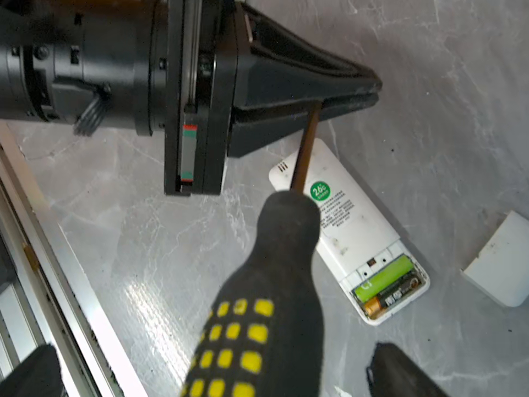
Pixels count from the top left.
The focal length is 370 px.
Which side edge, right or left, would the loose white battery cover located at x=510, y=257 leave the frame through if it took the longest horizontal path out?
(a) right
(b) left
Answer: (b) left
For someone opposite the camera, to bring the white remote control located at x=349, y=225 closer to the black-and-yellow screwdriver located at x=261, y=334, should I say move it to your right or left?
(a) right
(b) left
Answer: (a) right
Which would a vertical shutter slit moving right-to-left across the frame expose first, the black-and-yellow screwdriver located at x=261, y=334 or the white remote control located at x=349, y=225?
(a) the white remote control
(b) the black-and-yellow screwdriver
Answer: (a) the white remote control
